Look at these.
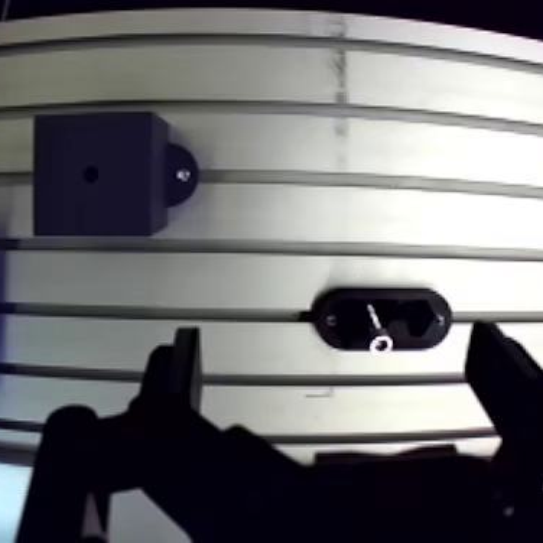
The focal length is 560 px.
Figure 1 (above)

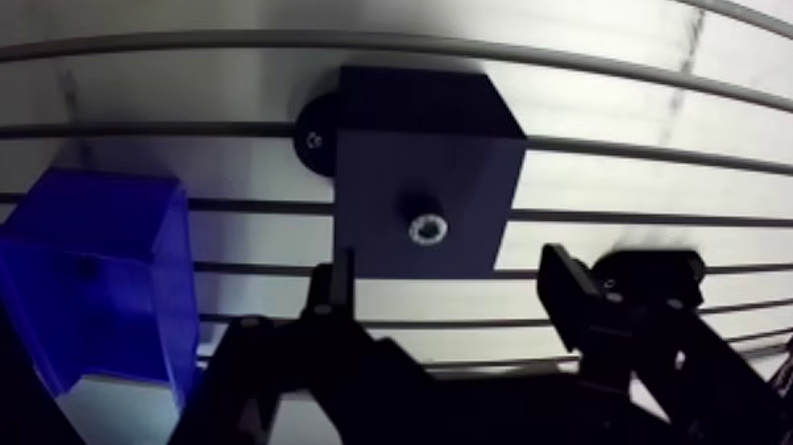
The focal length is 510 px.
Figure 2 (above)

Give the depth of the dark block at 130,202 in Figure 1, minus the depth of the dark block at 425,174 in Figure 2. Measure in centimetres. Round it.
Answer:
13 cm
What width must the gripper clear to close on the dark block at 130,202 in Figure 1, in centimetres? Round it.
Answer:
Approx. 7 cm
